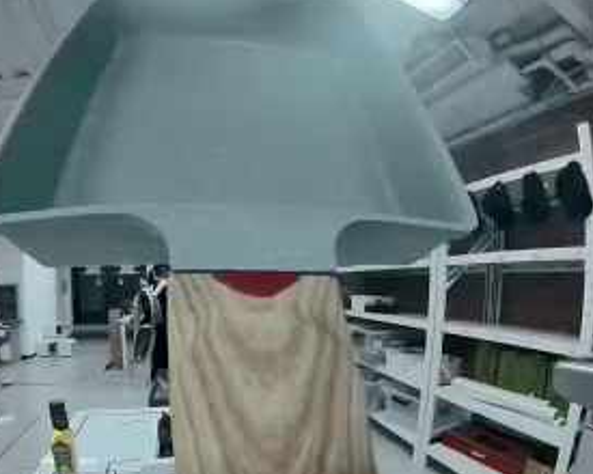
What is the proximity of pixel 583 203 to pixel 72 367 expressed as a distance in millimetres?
5940

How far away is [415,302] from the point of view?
120.27 inches

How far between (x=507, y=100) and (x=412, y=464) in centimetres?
270.2

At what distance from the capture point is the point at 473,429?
1.874 m

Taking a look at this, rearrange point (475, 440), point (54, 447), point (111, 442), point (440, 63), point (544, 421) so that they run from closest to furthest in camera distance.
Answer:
1. point (54, 447)
2. point (111, 442)
3. point (544, 421)
4. point (475, 440)
5. point (440, 63)

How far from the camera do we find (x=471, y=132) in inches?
104.86

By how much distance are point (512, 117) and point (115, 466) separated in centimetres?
306.0

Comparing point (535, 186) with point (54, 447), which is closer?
point (54, 447)

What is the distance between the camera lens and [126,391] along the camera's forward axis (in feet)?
10.451

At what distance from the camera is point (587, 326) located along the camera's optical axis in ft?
3.980

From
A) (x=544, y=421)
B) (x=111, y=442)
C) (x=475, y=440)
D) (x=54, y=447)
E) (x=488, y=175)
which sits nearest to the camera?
(x=54, y=447)

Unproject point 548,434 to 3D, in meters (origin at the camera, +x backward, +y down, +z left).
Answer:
(-1.145, 0.871, -1.253)

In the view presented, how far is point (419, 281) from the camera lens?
3.053 metres

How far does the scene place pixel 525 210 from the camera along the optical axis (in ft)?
4.897

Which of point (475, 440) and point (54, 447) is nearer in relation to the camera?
point (54, 447)

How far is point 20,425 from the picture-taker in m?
2.049

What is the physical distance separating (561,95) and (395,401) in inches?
100.07

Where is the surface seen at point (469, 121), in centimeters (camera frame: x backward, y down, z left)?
(-254.3, -99.2, -137.5)

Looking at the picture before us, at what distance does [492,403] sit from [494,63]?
81.53 inches

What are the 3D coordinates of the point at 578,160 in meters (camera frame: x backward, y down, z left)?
(-1.330, -0.449, -1.333)

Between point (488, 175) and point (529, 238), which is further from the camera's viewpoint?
point (488, 175)

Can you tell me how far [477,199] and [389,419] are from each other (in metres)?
1.759

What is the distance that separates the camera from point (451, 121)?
2.613 m
